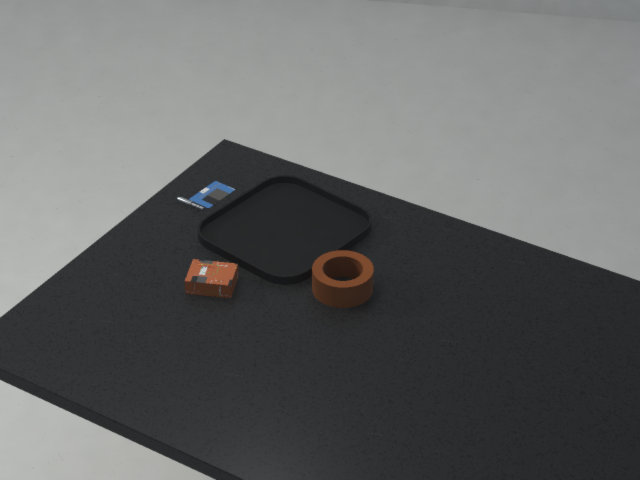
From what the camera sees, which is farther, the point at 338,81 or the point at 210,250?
the point at 338,81

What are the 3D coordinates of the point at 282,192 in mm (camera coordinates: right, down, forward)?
(-77, -98, 3018)

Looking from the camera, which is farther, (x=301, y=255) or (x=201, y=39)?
(x=201, y=39)

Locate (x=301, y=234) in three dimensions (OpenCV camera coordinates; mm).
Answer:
(-37, -11, 2899)

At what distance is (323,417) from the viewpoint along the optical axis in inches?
97.51

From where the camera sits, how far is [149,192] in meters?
4.626

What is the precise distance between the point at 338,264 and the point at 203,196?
1.267 ft

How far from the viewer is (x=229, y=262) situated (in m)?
2.829

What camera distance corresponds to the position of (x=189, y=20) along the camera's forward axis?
556.5 centimetres

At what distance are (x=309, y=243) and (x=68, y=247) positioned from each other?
168.3cm

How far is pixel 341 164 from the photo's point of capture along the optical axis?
4.759m

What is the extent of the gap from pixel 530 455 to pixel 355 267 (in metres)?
0.550

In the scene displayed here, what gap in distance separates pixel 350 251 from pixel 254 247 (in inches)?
8.07

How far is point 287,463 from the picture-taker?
2388 mm

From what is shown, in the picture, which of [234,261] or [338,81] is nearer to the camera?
[234,261]

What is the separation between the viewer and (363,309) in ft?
8.899

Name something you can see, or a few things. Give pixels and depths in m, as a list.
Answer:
- box (211,278): 2.736 m
- tray (283,228): 2.915 m

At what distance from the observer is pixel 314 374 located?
2565 millimetres
